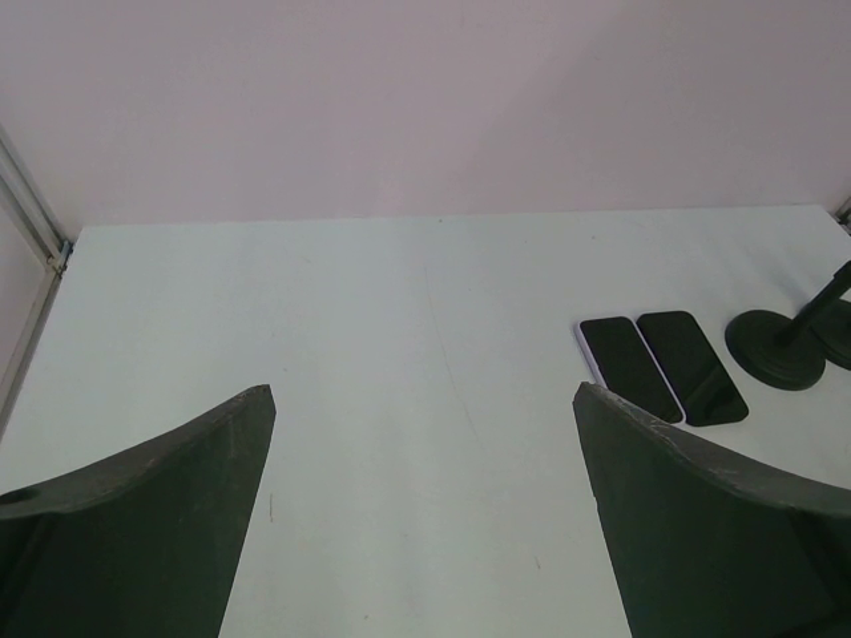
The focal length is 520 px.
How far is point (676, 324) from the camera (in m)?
0.631
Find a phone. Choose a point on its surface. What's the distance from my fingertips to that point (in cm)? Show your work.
Where the fingertips would meet: at (423, 385), depth ≈ 14.9 cm
Phone: at (705, 388), depth ≈ 57.6 cm
Ahead = object depth − fingertip depth = 57.6 − 14.9 = 42.7 cm
Right of the fingertips ≈ 30.9 cm
Down from the fingertips ≈ 5.5 cm
Total distance = √(ahead² + right² + down²) = √(42.7² + 30.9² + 5.5²) = 53.0 cm
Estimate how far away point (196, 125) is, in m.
0.577
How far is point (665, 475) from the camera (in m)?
0.092
